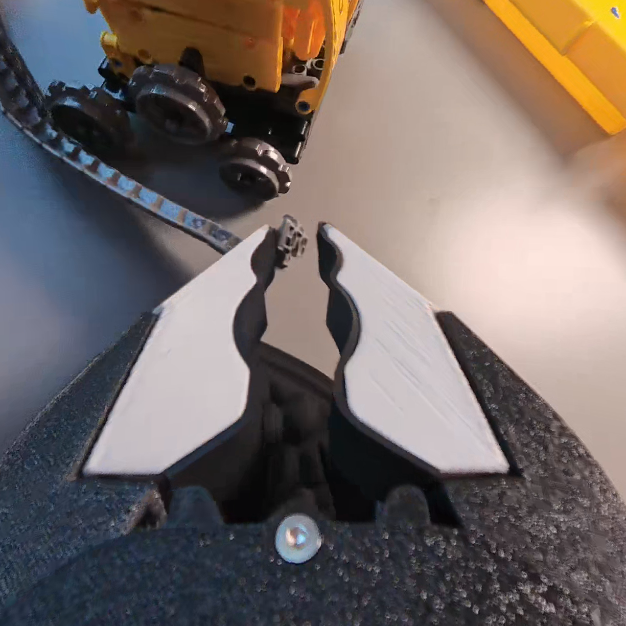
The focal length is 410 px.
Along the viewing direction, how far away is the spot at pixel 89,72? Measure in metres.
From where the picture was taken, the spot at pixel 89,72 is about 0.213 meters away.
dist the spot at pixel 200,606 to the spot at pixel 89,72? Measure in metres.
Taking depth into account, the spot at pixel 200,606 and the spot at pixel 89,72 are 0.260 meters apart.
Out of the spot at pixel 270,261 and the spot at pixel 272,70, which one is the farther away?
Comparing the spot at pixel 270,261 with the spot at pixel 272,70, the object at greater depth is the spot at pixel 272,70.
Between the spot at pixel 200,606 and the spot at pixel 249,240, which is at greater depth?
Between the spot at pixel 200,606 and the spot at pixel 249,240, the object deeper in the scene is the spot at pixel 249,240.
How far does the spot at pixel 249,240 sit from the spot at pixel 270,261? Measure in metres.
A string stretched from the spot at pixel 270,261 to the spot at pixel 249,240 would measure 0.009 meters.
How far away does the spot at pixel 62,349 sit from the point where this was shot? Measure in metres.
In camera coordinates, the spot at pixel 62,349 has a depth of 0.177 meters.
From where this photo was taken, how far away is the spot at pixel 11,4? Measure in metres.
The range from the camera to the spot at pixel 11,4 is 0.214 meters.
